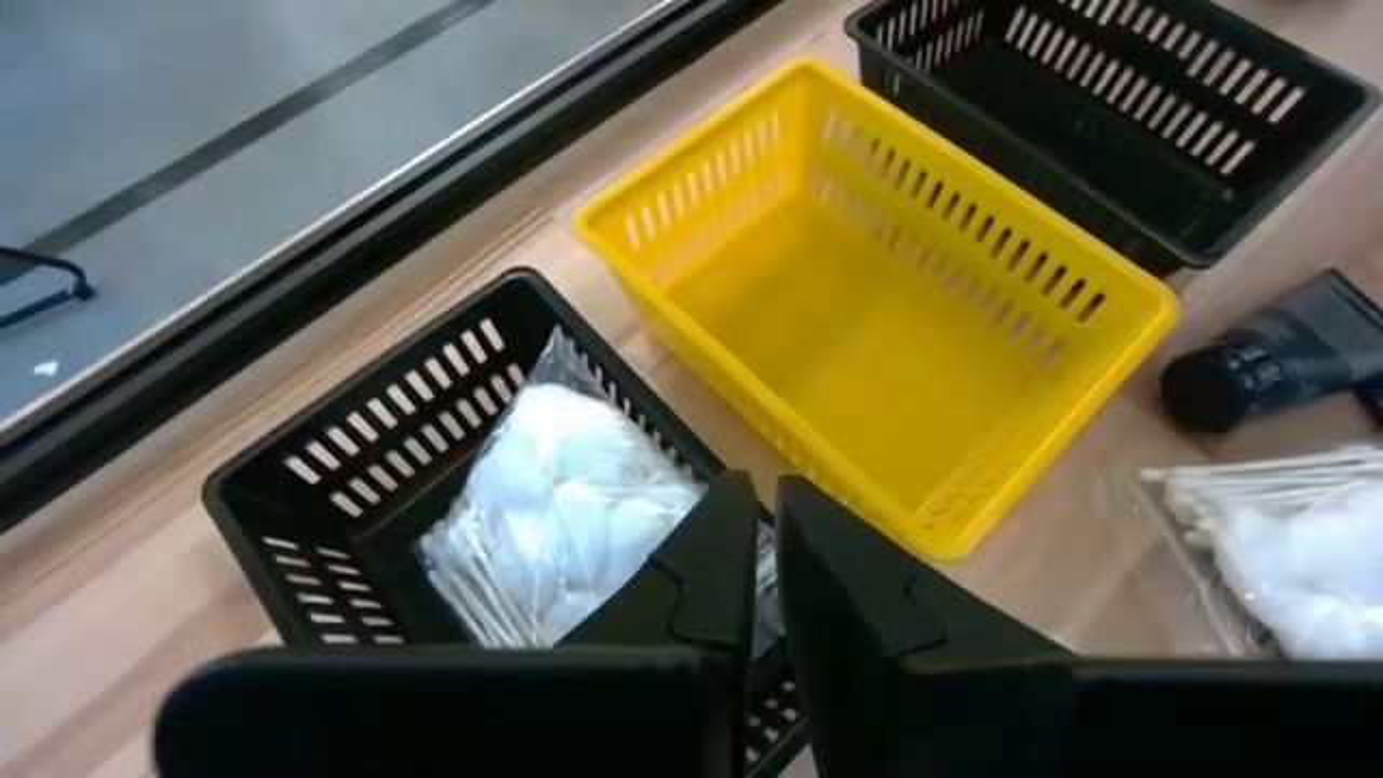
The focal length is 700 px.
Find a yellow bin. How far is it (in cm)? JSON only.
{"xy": [867, 325], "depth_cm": 26.6}
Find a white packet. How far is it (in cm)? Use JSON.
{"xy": [549, 498], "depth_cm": 19.9}
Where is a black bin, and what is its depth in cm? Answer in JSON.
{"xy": [325, 487], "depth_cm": 21.7}
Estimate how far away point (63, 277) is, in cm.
131.5
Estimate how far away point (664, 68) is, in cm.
32.9
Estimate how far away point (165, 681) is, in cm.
21.8
